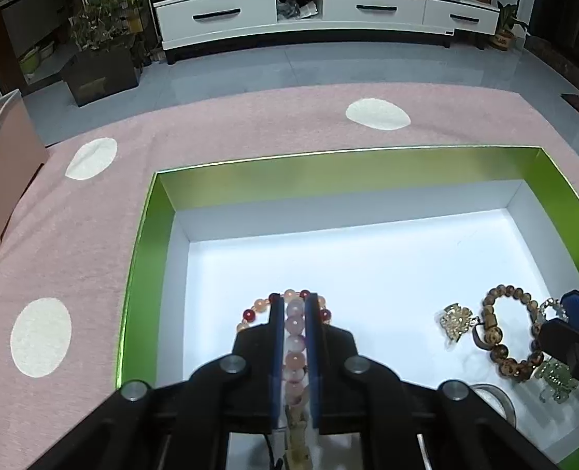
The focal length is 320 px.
What's the z-distance of the spot at pixel <88, 153> from the camera? In centimetres, please. Round it.
About 31 cm from the camera.
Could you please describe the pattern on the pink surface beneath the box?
It has large white dots on a pink background.
For this image, determine the depth of the gold brooch at <459, 321>. In centimetres, please. Round it.
Approximately 17 cm.
How far is the green-rimmed box at <344, 162> located from the gold brooch at <459, 321>? In centimetres, please. Round it.
It's about 12 cm.
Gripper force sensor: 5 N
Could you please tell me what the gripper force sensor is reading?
The gripper force sensor is reading 5 N.
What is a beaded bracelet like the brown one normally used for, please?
Wearing on the wrist
For this image, determine the depth of the spot at pixel <391, 25>. In centimetres, please. Round it.
It's 143 cm away.
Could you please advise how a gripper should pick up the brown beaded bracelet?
Gently, without pulling the beads
